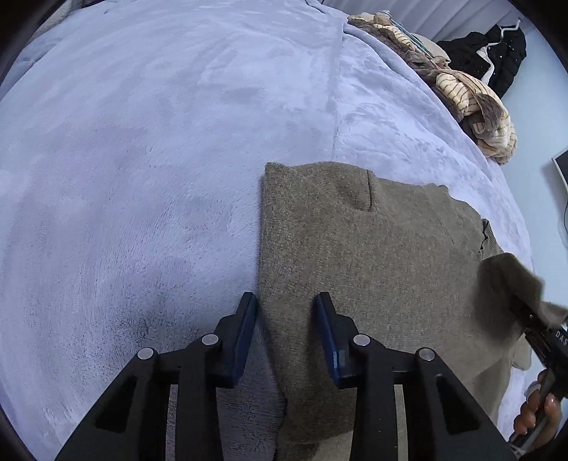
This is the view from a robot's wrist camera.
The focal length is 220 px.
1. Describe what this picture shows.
A dark olive-grey piece of fabric lies on a wrinkled lavender cover, with black gripper fingers in front of it, more fabric items at the top right and part of a hand at the lower right.
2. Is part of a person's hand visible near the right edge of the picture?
Yes, part of a hand can be seen near the lower right edge.
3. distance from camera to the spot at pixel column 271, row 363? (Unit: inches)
3.9 in
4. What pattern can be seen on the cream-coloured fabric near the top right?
The cream-coloured fabric has darker stripes.
